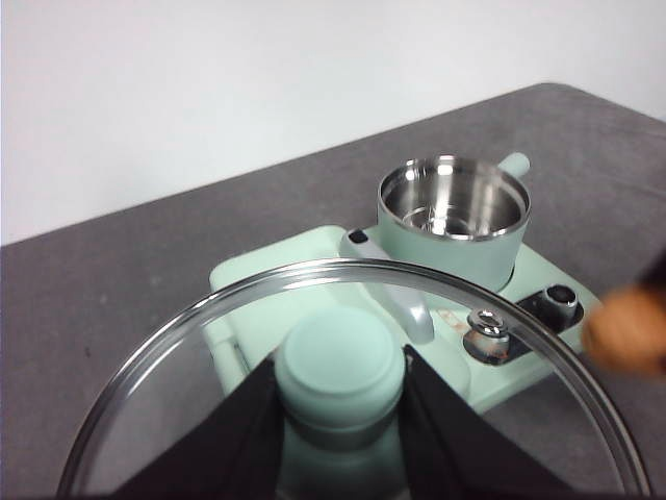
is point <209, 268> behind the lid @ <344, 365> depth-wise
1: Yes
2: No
1: Yes
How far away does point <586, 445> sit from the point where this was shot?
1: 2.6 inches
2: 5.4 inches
2: 5.4 inches
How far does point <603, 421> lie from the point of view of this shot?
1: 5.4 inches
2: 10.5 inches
1: 5.4 inches
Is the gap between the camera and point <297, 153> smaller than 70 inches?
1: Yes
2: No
1: Yes
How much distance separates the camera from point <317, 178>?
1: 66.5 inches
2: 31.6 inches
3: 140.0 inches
2: 31.6 inches
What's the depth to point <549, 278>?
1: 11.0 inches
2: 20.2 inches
2: 20.2 inches
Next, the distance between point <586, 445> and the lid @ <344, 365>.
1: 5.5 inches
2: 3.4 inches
2: 3.4 inches
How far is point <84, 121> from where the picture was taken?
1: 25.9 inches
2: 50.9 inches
1: 25.9 inches
